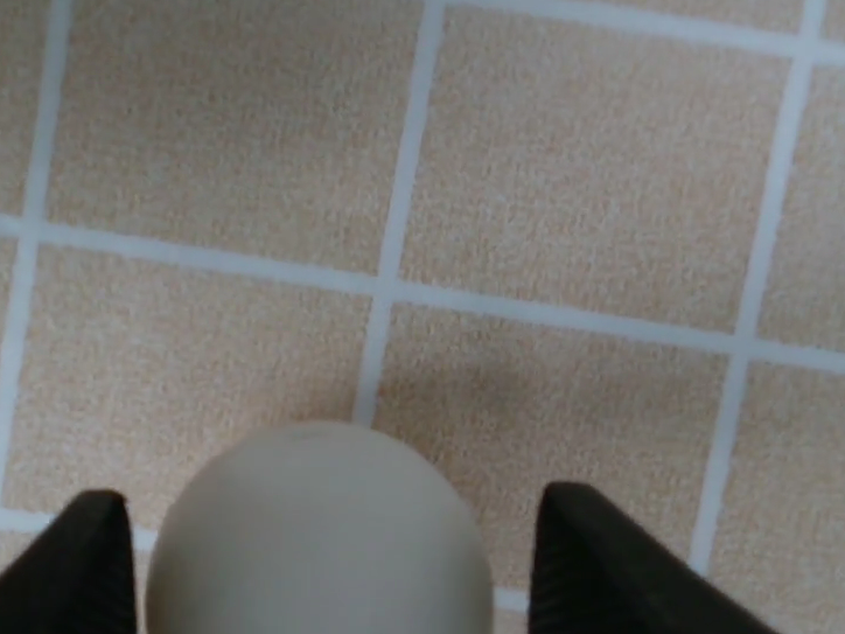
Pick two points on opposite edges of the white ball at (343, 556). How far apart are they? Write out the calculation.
Physical size ≈ 3.6 cm
Opposite edges: (153, 556), (484, 556)
Apparent size = 484 - 153 = 331 px
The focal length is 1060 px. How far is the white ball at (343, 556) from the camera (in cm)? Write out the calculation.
Depth = focal length × physical size / apparent size = 1060 × 3.6 / 331 = 11.5 cm
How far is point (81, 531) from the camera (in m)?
0.102
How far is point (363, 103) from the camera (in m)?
0.140
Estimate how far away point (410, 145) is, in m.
0.140
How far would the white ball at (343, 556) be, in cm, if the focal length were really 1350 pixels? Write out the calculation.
Depth = focal length × physical size / apparent size = 1350 × 3.6 / 331 = 14.7 cm
